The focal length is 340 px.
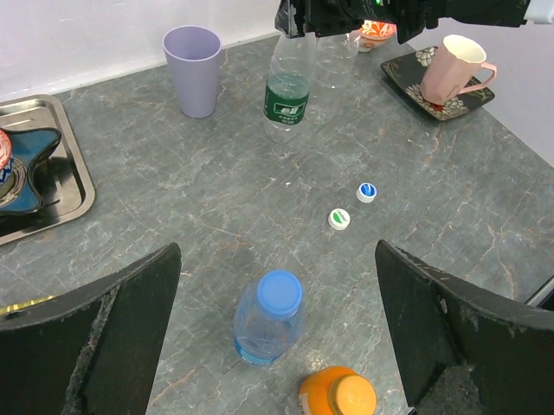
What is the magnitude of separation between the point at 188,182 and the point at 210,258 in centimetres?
13.1

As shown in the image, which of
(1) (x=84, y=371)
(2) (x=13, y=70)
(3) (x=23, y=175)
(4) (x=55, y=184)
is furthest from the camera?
(2) (x=13, y=70)

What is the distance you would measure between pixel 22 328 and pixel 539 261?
678 mm

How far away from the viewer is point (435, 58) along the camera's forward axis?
25.36 inches

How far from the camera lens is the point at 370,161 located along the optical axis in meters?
0.604

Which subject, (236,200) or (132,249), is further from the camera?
(236,200)

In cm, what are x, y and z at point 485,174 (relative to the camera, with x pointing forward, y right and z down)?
(63.0, 38.1, -6.5)

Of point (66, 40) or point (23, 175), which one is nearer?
point (23, 175)

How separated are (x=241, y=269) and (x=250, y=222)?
74 mm

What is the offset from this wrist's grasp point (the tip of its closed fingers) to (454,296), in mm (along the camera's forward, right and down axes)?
(-62, 47, 4)

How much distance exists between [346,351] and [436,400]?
0.365 meters

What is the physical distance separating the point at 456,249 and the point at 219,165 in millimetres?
403

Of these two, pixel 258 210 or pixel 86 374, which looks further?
pixel 258 210

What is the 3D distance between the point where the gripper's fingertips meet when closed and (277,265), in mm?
335

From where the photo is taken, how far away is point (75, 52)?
1.888ft

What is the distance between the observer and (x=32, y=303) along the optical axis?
37.5cm

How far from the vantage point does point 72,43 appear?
563 millimetres

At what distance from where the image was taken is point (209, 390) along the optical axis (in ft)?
1.277

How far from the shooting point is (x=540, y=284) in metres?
0.525

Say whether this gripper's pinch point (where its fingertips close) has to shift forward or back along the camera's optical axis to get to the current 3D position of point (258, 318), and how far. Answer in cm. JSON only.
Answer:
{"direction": "forward", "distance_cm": 10.0}

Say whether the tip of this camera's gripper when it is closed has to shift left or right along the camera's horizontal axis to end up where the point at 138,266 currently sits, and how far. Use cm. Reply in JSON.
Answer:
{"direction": "left", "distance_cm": 4.6}

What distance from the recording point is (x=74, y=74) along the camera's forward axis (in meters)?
0.598

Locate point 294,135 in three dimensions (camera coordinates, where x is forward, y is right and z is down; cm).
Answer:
(59.7, 2.2, -13.0)

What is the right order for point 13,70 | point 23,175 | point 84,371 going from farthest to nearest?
point 13,70
point 23,175
point 84,371

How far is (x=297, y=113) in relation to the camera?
53.3 centimetres

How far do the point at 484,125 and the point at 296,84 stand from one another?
1.493 ft

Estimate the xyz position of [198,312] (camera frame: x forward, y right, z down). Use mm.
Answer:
(431, -107, 133)
